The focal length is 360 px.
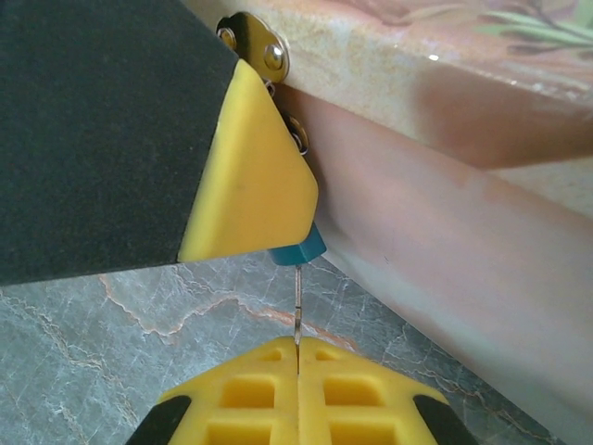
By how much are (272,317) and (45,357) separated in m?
0.151

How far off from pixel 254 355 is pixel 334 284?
0.338 ft

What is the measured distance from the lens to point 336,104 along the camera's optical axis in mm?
70

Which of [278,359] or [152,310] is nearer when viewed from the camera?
[278,359]

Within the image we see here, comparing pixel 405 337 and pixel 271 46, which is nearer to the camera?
pixel 271 46

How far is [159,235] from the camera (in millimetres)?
53

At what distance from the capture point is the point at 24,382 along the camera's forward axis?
21.8 cm

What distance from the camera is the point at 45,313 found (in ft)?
0.773

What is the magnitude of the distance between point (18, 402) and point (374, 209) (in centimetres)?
24.8

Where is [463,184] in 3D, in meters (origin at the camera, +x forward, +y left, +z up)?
(0.063, -0.029, 0.006)

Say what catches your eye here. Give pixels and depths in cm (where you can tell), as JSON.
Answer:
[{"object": "thin metal key", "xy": [296, 311]}, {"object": "pale metal hasp", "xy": [252, 42], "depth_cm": 7.5}, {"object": "padlock", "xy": [298, 250], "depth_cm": 9.1}]

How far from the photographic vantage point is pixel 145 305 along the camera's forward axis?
0.695 feet

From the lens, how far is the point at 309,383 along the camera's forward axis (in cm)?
6.9

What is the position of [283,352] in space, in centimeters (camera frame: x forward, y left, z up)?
(8.2, 0.4, -3.0)

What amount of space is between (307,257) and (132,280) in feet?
0.562

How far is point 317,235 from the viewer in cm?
9.2

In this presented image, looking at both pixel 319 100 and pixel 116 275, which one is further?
pixel 116 275

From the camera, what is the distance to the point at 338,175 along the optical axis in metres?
0.089
